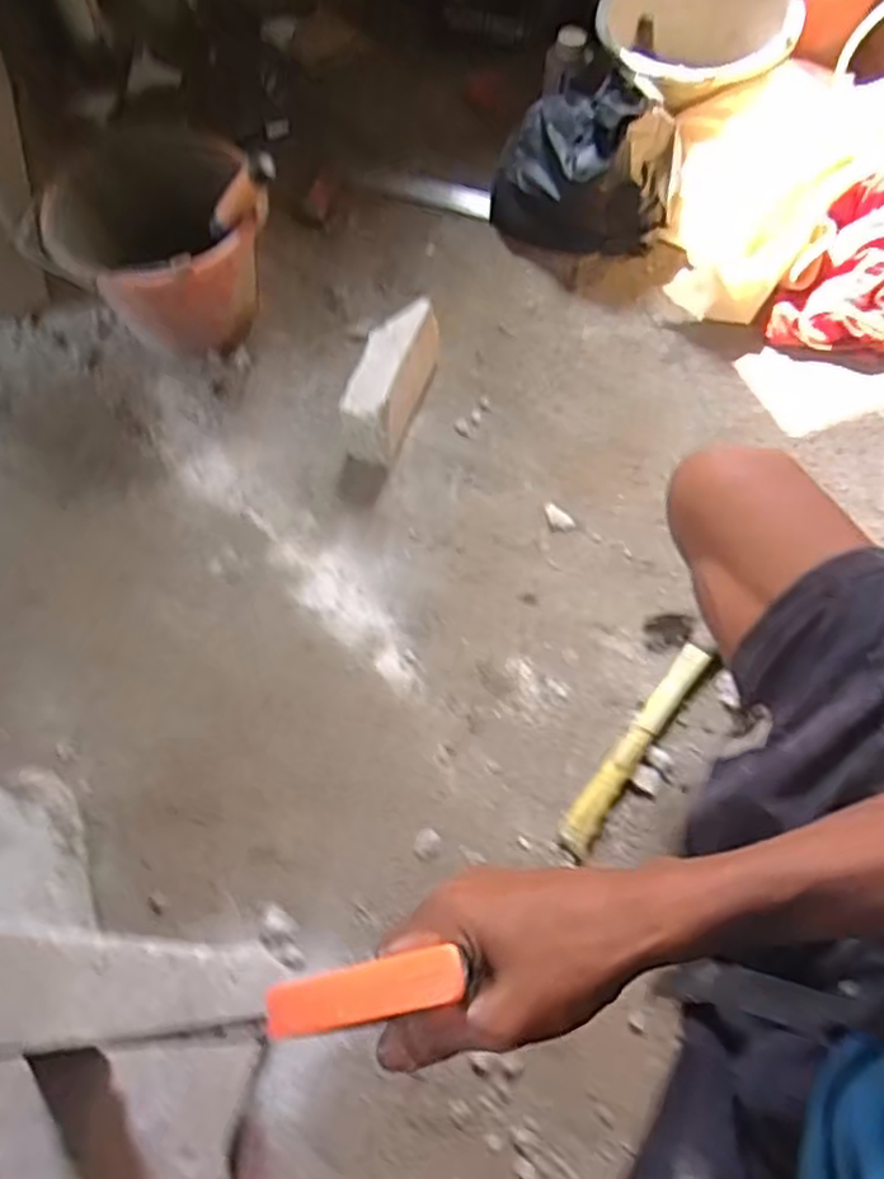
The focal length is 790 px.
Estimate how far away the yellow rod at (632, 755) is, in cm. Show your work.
Edges: (703, 647), (564, 852)
Real size ~ 23.1 cm
Size in pixels = sqrt((703 - 564)**2 + (852 - 647)**2) = 248 px
Distance from the camera = focal length * real size / size in pixels = 790 * 23.1 / 248 = 73.6 cm
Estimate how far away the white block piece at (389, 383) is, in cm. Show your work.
Edges: (428, 298), (354, 459)
Real size ~ 20.5 cm
Size in pixels = sqrt((428 - 354)**2 + (459 - 298)**2) = 177 px
Distance from the camera = focal length * real size / size in pixels = 790 * 20.5 / 177 = 91.5 cm
